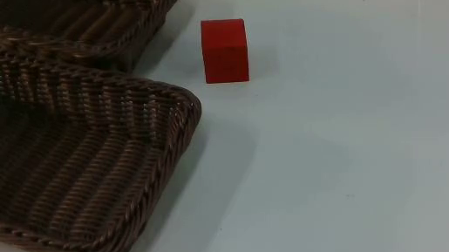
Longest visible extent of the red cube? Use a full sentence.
Lengthwise, the red cube comes in at around 6.7 cm.

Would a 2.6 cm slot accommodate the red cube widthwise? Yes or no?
no

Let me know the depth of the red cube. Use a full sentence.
The red cube has a depth from the camera of 56.2 cm.

